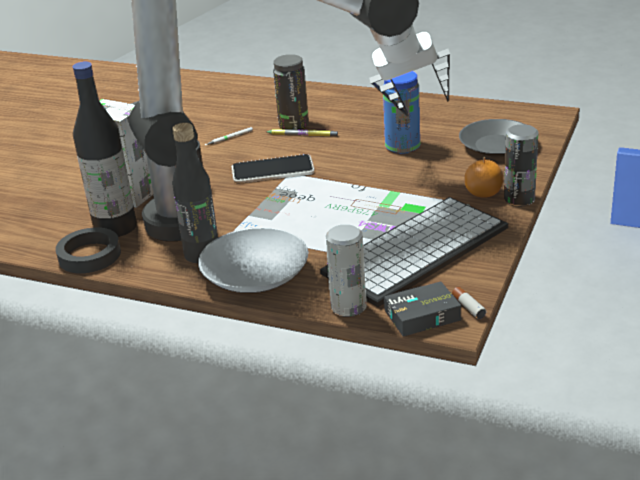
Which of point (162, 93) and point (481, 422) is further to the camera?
point (481, 422)

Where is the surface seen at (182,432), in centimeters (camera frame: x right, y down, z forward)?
(-35.7, 50.0, 265.4)

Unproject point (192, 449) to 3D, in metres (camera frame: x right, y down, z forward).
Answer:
(-0.324, 0.532, 2.598)

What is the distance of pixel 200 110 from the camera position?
2169mm

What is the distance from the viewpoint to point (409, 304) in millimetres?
1483

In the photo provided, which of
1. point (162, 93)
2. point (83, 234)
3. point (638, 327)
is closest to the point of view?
point (162, 93)

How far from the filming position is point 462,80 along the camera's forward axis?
4410mm

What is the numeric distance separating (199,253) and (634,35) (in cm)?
359.2

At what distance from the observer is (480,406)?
2659 millimetres

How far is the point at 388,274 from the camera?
1.570 metres

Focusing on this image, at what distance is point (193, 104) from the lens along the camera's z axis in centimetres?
219.8

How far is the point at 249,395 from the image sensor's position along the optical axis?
2759 mm

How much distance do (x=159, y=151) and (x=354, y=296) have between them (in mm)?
409

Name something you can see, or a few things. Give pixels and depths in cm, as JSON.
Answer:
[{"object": "plate", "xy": [487, 136], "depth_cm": 196.7}, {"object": "jar", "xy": [398, 122], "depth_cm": 189.9}]

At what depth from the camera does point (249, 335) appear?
117.49 inches

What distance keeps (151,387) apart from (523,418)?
1006 millimetres

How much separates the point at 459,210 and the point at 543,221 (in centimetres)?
175.9

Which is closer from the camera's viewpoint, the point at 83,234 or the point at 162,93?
the point at 162,93
